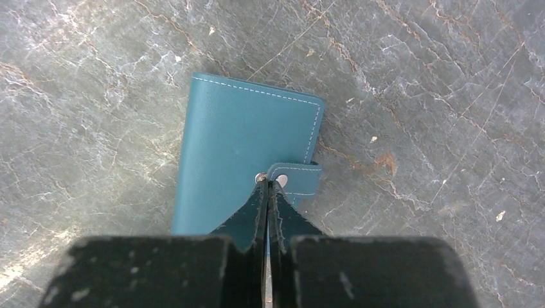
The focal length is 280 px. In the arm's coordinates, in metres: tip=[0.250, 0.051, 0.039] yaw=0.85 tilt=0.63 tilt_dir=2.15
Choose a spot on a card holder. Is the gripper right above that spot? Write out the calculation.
Card holder: at (238, 147)
Where the gripper would land: (263, 176)
Offset right in the picture ~ -0.013 m
Offset up in the picture ~ 0.018 m
Picture right, in the arm's axes = (cos(yaw), sin(yaw)) = (cos(0.85), sin(0.85)) = (0.660, 0.751)
Picture up, in the arm's axes = (-sin(yaw), cos(yaw)) = (-0.751, 0.660)
Move = offset right * picture right + offset up * picture up = -0.013 * (0.660, 0.751) + 0.018 * (-0.751, 0.660) = (-0.022, 0.002) m
Goal = tip + move = (0.250, 0.051) + (-0.022, 0.002) = (0.228, 0.053) m
Length of the move = sqrt((-0.022)**2 + 0.002**2) = 0.022 m
Lined up (within 0.02 m)? 0.022 >= 0.02, so no
